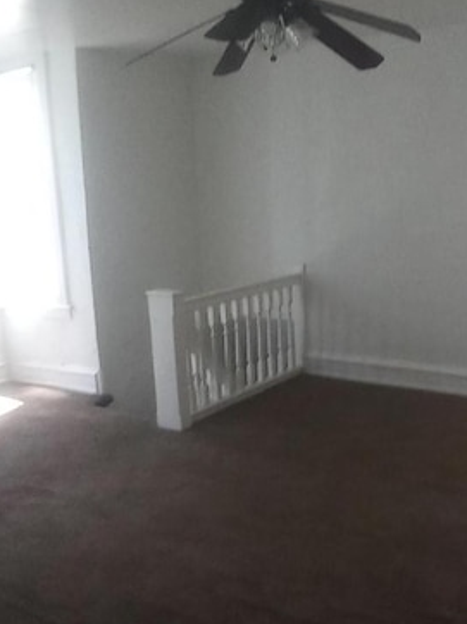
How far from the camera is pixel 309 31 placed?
9.72 feet

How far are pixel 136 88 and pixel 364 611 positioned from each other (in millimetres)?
4265

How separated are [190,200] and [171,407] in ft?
6.99

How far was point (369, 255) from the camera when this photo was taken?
17.1 ft

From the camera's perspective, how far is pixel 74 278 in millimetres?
5653

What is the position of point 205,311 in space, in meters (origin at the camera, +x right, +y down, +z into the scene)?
(-0.16, 0.00, 4.82)

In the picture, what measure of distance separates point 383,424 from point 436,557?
5.25 feet

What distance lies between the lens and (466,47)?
4581 millimetres

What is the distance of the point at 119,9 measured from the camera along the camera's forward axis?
4.13m

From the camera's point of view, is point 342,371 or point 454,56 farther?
point 342,371

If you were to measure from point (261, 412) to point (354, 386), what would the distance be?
83cm

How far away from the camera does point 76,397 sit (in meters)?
5.63

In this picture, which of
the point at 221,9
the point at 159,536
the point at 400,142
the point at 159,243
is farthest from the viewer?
the point at 159,243

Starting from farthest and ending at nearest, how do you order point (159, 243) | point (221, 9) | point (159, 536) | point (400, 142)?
point (159, 243)
point (400, 142)
point (221, 9)
point (159, 536)

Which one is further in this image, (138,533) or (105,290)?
(105,290)

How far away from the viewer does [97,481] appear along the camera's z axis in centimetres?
391

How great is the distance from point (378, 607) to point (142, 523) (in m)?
1.24

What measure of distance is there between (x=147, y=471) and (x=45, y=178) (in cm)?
265

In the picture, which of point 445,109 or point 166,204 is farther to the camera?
point 166,204

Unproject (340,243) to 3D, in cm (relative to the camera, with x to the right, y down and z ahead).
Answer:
(80, -50, 535)

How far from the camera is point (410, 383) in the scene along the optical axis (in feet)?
16.9

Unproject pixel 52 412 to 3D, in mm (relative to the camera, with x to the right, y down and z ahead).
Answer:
(-1205, 694, 5220)

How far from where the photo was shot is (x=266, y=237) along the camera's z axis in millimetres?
5782
